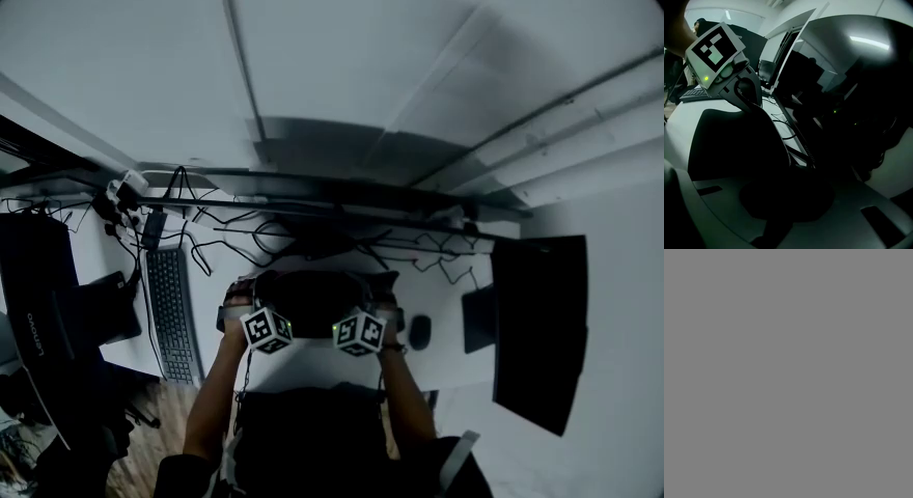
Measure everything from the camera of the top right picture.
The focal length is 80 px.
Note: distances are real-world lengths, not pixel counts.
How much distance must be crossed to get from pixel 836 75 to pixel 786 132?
0.298 m

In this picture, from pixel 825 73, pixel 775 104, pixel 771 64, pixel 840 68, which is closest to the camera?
pixel 840 68

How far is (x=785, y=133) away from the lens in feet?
1.161

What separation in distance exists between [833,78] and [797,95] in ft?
0.350

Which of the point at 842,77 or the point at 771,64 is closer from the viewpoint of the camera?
the point at 842,77

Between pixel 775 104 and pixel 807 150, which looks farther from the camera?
pixel 775 104

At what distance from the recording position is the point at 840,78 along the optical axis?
0.111 m

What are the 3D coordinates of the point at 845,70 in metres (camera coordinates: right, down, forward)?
(0.103, -0.100, 0.102)

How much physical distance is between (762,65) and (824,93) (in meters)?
1.076

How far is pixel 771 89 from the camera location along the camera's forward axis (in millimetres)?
615

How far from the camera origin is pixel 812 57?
6.27 inches

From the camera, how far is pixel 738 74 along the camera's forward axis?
0.129 meters

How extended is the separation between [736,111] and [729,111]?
0.033 metres

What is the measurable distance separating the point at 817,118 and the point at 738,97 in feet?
0.587

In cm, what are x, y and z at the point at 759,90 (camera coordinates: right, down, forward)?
(-7.4, -8.6, 17.9)

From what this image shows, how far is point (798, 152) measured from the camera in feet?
0.901

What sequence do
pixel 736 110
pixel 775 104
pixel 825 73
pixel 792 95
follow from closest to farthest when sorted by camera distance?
1. pixel 825 73
2. pixel 792 95
3. pixel 736 110
4. pixel 775 104

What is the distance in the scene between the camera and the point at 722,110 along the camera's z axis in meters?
0.284

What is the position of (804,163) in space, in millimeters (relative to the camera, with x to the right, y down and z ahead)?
(59, 146, 261)

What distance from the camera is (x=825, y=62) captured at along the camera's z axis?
13.1cm

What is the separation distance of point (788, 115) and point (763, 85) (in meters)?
0.578

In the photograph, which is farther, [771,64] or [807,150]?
[771,64]

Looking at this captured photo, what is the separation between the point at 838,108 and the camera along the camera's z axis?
0.390ft
